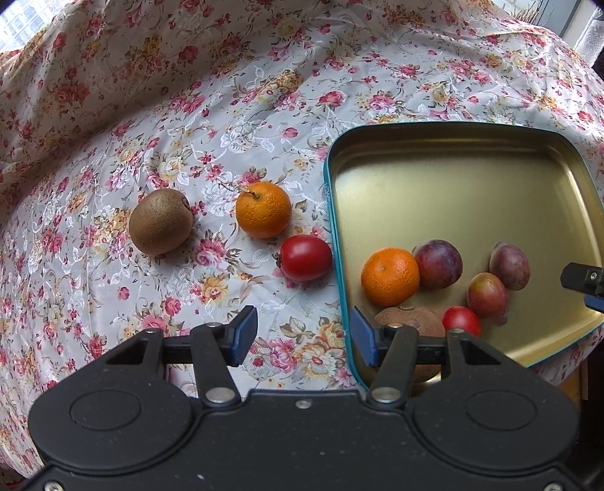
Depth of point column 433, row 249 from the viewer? 18.3 centimetres
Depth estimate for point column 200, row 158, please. 25.5 centimetres
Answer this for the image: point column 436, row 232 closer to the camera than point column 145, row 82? yes
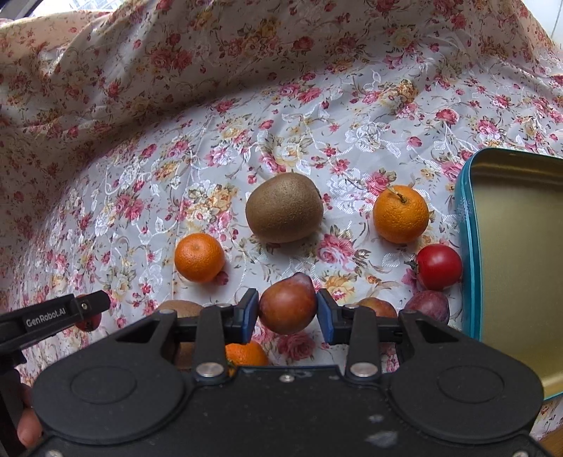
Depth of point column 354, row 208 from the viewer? 20.9 centimetres
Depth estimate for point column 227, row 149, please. 26.4 centimetres
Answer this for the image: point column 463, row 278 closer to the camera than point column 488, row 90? yes
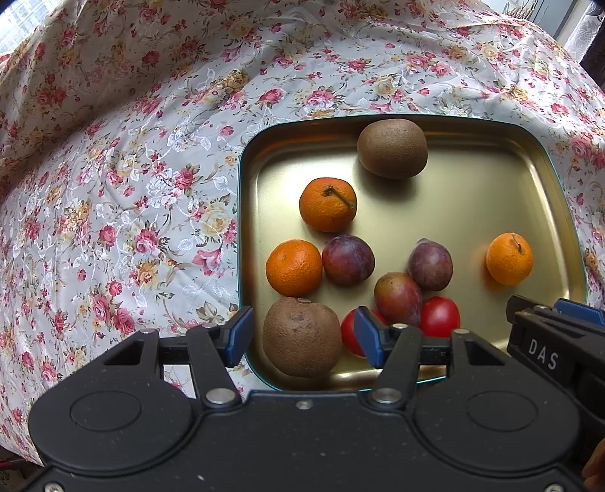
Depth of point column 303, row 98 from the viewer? 26.8 centimetres
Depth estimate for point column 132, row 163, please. 26.4 centimetres
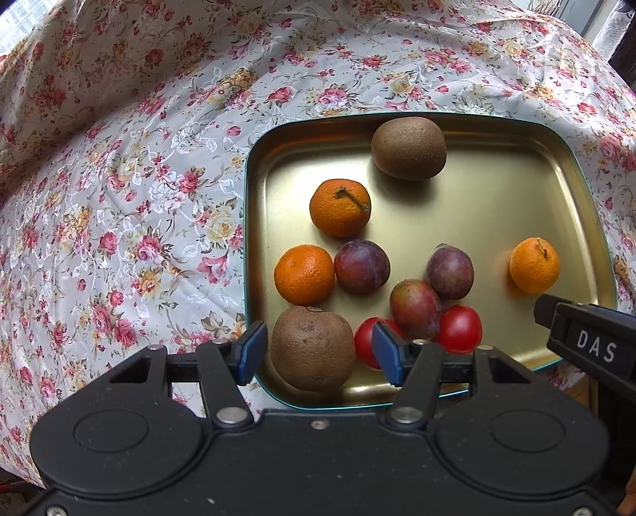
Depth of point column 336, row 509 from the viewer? 3.6 centimetres
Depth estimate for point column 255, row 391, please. 19.7 centimetres
